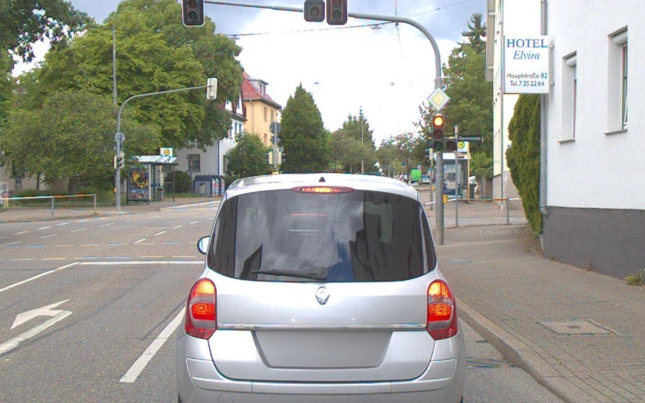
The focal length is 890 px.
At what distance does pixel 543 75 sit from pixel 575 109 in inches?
34.3

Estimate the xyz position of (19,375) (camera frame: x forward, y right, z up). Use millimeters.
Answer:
(7134, -2418, -1316)

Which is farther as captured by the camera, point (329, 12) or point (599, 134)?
point (329, 12)

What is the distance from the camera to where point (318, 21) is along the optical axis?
836 inches

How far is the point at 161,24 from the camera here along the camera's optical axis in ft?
224

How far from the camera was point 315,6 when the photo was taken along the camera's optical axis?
21167 mm

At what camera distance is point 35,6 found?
2775 cm

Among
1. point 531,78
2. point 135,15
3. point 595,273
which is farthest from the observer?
point 135,15

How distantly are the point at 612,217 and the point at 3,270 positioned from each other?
1058cm

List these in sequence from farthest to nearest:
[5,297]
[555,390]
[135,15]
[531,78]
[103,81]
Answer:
[135,15] > [103,81] > [531,78] > [5,297] > [555,390]

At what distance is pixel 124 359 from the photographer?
25.5 ft

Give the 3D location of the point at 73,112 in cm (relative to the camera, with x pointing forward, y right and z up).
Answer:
(5054, -1417, 485)

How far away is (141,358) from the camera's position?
7.74 m

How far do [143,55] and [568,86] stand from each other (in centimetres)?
5084

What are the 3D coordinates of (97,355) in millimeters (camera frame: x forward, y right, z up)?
(7902, -1986, -1292)

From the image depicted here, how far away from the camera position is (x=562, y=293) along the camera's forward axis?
1141cm

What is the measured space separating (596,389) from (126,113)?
48.4m

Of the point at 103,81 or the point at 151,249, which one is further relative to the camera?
the point at 103,81

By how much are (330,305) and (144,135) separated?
1926 inches

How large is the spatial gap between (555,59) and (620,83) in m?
2.79

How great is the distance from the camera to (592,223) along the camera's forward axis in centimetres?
1425

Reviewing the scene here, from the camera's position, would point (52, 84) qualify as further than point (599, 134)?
Yes

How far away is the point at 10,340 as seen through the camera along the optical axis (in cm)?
872
